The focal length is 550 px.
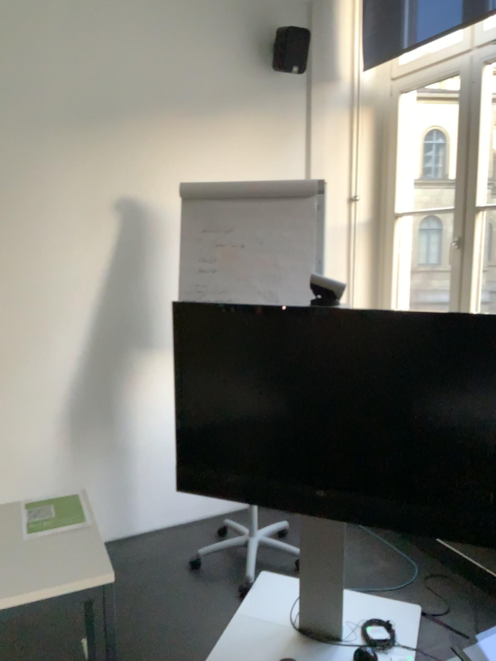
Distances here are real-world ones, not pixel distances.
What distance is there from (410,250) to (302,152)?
1.04m

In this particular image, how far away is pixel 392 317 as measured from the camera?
2.01 m

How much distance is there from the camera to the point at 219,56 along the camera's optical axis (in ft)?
9.96

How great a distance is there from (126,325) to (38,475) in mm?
901

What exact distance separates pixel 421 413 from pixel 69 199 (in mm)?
1952

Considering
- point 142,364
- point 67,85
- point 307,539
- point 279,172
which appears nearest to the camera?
point 307,539

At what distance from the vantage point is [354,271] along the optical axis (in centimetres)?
362

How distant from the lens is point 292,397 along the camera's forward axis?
2.18m

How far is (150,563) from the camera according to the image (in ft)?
9.42

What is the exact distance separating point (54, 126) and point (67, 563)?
6.66 feet

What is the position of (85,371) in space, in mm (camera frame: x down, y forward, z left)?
(256, 2924, 852)

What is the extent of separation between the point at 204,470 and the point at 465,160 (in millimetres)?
2083

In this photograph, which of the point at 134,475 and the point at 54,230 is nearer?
the point at 54,230

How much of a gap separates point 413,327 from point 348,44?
2.19m

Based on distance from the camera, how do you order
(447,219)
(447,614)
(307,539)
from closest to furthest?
1. (307,539)
2. (447,614)
3. (447,219)

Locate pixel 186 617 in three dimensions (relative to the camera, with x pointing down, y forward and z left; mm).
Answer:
(1293, 2439, 268)

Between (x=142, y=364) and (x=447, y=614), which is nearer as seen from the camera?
(x=447, y=614)

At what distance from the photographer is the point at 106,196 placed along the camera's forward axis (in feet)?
9.38

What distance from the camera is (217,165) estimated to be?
310cm

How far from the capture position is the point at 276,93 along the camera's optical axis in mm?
3217

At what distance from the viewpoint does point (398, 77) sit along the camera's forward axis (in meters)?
3.34

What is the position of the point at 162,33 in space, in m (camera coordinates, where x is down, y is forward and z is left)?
(-1.50, 2.88, 0.44)
